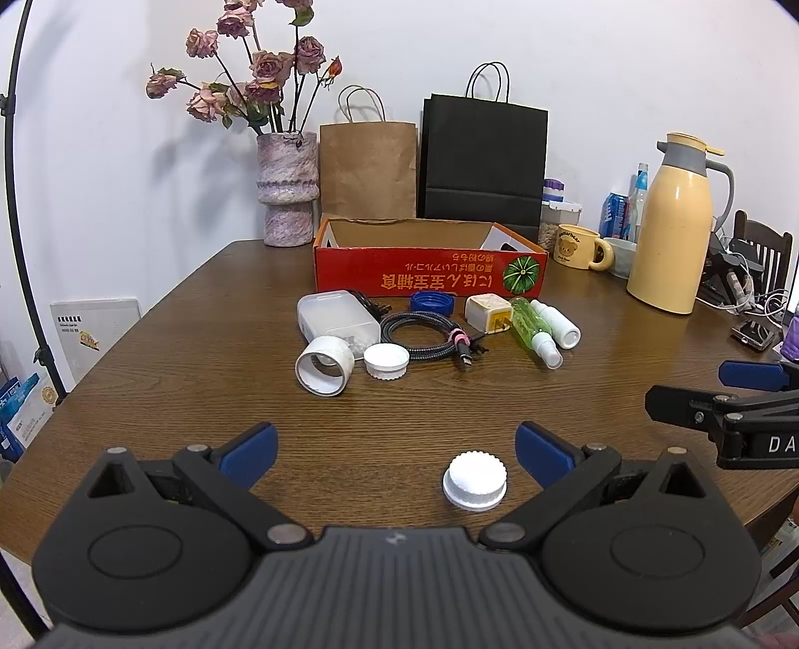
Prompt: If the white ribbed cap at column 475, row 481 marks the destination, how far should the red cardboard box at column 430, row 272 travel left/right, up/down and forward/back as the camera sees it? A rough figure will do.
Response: 4mm right, 171mm down and 285mm back.

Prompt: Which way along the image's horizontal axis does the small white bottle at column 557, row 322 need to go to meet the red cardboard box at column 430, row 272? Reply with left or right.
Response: Left.

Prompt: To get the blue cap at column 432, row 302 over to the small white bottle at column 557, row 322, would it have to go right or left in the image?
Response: Right.

